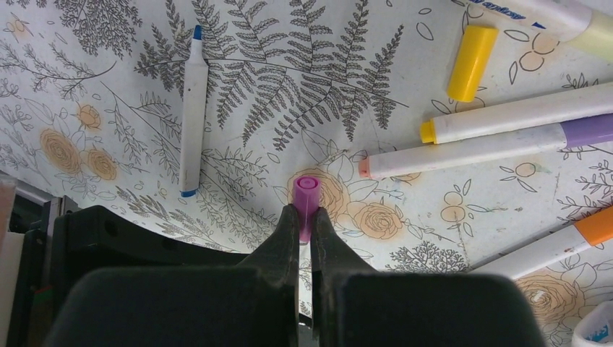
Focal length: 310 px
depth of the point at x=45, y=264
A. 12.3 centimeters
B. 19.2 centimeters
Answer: A
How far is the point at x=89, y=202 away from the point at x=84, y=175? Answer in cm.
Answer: 2.9 centimeters.
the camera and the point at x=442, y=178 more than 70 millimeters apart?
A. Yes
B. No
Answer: A
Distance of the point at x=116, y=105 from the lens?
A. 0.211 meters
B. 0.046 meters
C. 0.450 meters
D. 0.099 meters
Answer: A
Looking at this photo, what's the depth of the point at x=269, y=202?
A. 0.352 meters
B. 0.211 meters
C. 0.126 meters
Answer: B
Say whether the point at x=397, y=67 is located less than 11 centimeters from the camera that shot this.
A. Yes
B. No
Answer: B
